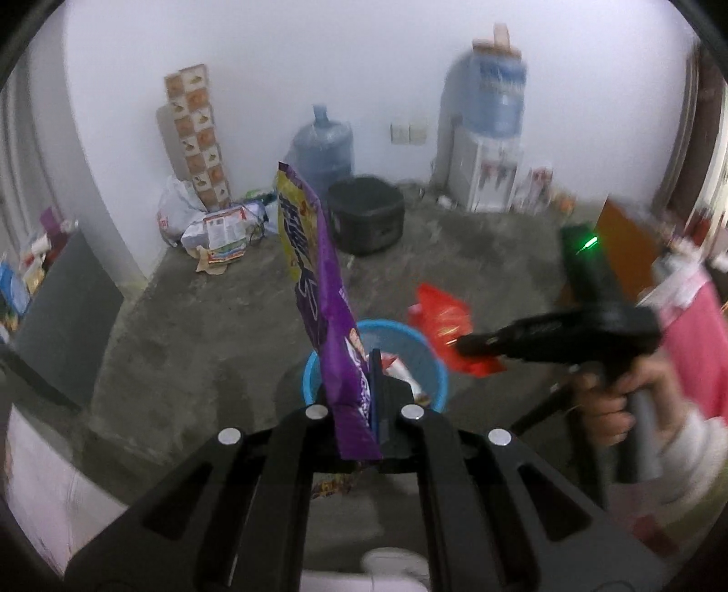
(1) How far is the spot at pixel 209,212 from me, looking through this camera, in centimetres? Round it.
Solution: That's 118 cm.
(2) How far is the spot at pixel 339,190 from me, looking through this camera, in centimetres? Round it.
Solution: That's 99 cm.
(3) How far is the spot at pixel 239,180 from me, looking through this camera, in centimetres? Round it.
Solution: That's 130 cm.
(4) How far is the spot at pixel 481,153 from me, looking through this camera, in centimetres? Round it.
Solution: That's 103 cm.
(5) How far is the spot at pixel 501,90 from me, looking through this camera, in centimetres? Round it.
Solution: That's 83 cm.
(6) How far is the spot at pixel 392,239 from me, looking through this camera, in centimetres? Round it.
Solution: That's 102 cm.
